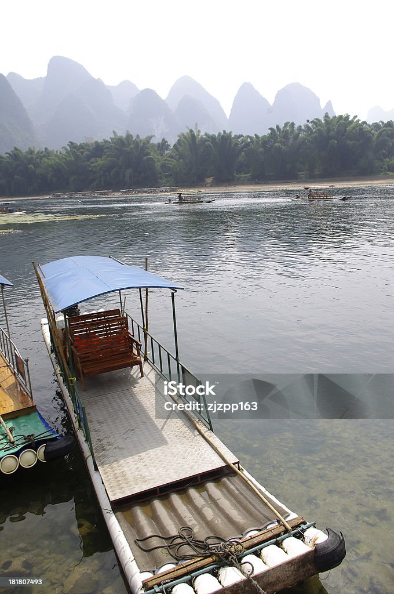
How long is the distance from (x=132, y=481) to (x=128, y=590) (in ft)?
5.23

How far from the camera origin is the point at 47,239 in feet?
150

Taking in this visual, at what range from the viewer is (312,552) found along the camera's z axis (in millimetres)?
5746

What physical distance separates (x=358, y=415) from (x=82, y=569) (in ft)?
25.7

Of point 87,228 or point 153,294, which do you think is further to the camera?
point 87,228

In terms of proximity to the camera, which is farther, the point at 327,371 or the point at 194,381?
the point at 327,371

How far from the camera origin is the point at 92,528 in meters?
7.75

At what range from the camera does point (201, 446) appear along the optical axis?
834cm

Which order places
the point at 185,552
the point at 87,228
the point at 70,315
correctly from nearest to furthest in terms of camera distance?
the point at 185,552
the point at 70,315
the point at 87,228

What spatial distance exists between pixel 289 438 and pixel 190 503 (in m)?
4.21

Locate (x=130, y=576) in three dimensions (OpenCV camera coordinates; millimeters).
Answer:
(-917, 3822, 5660)

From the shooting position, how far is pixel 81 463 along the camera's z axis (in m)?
9.67

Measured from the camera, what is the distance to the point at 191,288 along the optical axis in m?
24.8

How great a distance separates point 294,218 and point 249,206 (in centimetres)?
2057

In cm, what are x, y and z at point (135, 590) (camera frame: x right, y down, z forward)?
(-81, 385, 543)

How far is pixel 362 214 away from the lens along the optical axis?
179ft

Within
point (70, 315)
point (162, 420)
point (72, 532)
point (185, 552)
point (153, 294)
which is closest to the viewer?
point (185, 552)

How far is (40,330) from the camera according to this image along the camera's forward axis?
1894 centimetres

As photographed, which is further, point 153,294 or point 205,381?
point 153,294

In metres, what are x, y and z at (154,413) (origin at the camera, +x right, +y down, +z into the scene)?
(-1.00, 2.73, 9.66)

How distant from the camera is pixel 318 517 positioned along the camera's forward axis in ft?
25.9

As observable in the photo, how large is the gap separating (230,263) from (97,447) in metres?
24.3

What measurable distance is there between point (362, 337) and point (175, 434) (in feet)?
33.4
